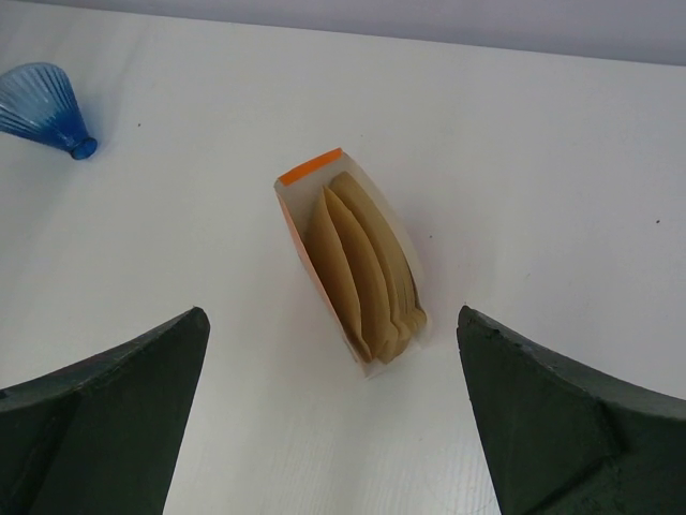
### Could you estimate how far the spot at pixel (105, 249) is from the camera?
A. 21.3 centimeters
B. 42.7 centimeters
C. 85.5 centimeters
B.

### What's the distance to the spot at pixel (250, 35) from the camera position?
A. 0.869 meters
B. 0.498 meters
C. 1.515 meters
B.

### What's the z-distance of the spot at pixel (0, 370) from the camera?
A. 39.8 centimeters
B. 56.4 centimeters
A.

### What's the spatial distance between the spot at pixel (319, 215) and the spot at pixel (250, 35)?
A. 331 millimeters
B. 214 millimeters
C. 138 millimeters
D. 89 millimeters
A.

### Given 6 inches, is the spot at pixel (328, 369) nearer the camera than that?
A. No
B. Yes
A.

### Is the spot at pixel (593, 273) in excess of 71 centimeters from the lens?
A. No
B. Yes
A.

